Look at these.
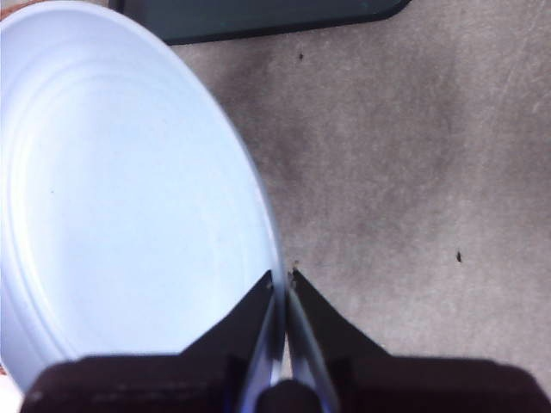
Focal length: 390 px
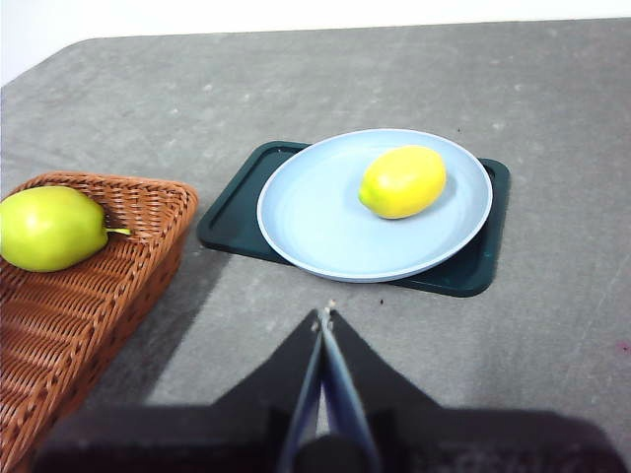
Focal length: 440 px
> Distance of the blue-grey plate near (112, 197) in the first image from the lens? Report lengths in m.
approx. 0.181 m
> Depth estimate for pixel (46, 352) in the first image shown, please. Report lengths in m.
approx. 0.206 m
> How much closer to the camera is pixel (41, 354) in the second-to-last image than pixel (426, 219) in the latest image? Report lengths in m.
0.173 m
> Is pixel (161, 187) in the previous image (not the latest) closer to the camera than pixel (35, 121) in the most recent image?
yes
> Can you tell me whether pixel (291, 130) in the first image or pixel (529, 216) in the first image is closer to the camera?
pixel (529, 216) in the first image
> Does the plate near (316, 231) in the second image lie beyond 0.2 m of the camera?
yes
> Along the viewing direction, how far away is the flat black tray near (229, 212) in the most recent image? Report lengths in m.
approx. 0.437 m
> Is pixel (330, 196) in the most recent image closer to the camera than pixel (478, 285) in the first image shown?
no
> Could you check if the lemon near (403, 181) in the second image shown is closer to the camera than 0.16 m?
no
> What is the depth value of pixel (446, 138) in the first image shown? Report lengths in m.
approx. 0.224 m
